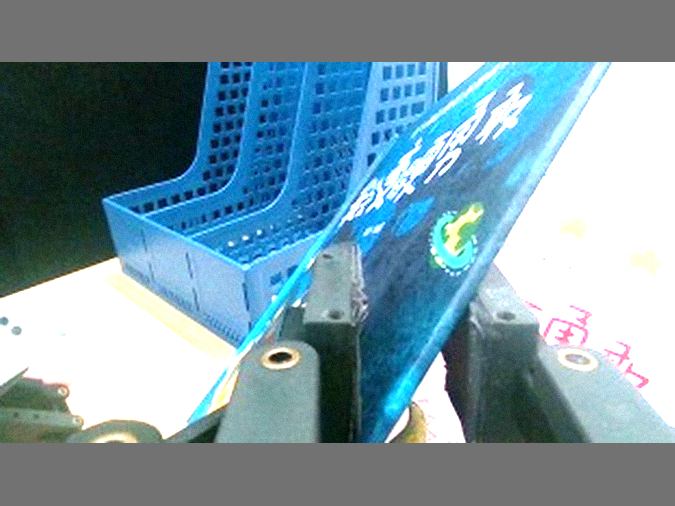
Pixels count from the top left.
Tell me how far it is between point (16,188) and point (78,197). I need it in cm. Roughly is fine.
Roughly 13 cm.
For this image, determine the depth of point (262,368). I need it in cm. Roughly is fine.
Roughly 7 cm.
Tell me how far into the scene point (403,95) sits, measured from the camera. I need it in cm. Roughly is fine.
Roughly 44 cm.
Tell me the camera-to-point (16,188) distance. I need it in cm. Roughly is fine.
Roughly 107 cm.
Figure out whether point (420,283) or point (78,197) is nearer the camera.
Point (420,283).
